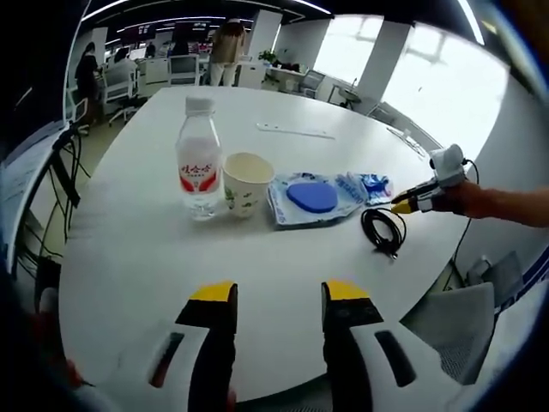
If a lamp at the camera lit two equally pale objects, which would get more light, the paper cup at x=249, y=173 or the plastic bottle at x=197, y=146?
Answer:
The plastic bottle
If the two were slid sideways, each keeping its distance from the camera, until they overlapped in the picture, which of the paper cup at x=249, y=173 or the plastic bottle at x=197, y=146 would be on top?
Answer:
The plastic bottle
